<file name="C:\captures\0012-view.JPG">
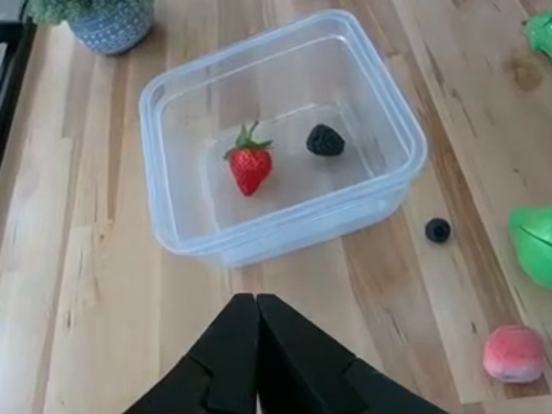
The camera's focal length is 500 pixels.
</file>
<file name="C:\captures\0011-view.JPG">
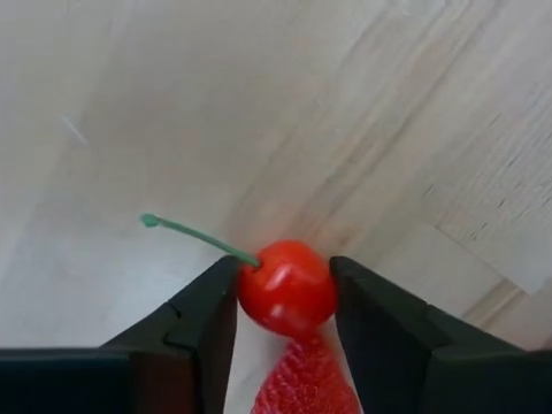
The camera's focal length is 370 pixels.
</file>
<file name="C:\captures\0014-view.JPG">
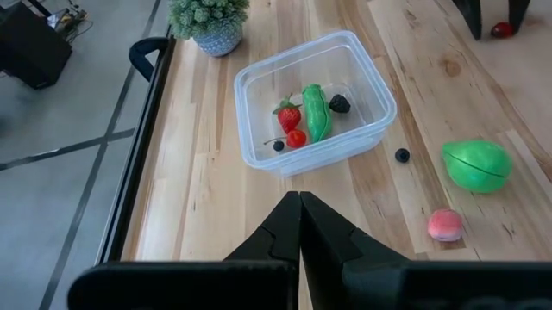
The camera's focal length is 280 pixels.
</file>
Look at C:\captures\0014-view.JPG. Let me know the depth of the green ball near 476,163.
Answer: 0.242 metres.
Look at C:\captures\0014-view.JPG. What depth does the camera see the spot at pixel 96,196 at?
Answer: 1.860 metres.
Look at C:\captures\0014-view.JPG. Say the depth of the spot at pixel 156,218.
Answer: 0.382 metres.
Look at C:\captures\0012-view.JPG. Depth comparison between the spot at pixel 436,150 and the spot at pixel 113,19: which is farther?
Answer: The spot at pixel 113,19.
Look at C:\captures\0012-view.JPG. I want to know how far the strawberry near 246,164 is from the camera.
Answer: 0.360 metres.
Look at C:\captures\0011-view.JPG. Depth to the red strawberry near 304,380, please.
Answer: 0.104 metres.
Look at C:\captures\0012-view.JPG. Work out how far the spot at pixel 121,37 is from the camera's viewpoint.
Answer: 0.503 metres.
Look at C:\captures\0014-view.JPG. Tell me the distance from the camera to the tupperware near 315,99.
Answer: 0.363 metres.
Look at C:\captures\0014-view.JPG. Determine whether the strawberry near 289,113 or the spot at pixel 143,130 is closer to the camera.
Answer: The strawberry near 289,113.
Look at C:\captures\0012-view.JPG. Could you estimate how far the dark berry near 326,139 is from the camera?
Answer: 0.369 metres.
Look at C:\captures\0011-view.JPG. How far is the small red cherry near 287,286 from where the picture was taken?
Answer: 0.094 metres.
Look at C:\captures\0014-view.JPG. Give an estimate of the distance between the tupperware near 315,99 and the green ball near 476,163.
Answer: 0.192 metres.
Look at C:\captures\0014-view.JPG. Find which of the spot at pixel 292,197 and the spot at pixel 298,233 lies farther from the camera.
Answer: The spot at pixel 292,197.
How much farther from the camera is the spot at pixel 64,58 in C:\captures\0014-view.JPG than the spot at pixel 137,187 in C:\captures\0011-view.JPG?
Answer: 3.063 metres.
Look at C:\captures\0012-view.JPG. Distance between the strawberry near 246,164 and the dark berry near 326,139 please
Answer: 0.061 metres.
